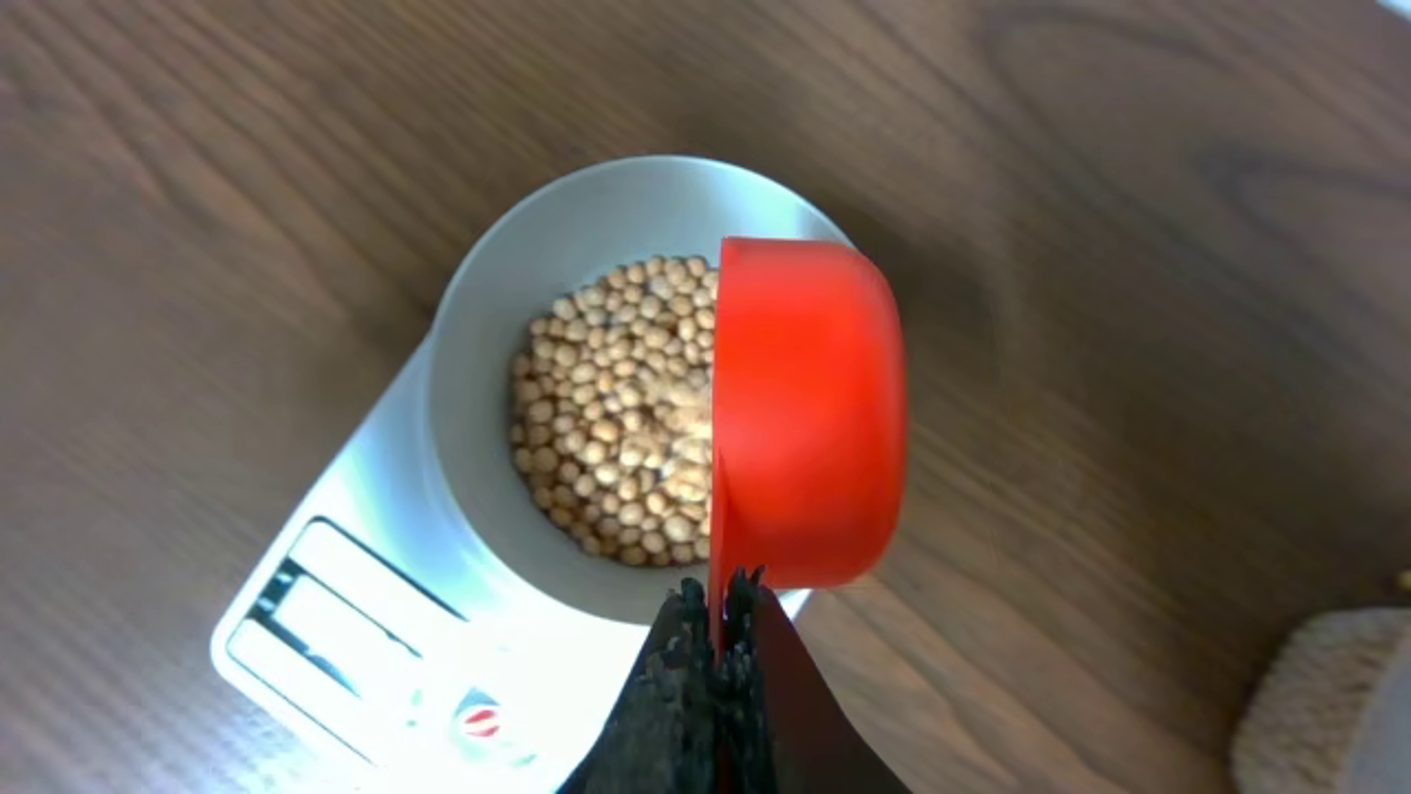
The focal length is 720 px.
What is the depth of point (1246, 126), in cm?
28.7
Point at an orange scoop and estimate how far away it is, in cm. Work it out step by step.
Pixel: (810, 378)
Opposite edges: (712, 420), (904, 425)
Span in the image = √((904 − 712)² + (425 − 420)²) = 192 px
True span ≈ 2.9 cm
Depth = focal length × true span / span in the image = 720 × 2.9 / 192 = 10.9 cm
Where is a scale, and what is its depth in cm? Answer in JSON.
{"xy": [424, 664], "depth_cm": 22.8}
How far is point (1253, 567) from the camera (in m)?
0.261
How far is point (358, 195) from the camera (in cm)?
27.0
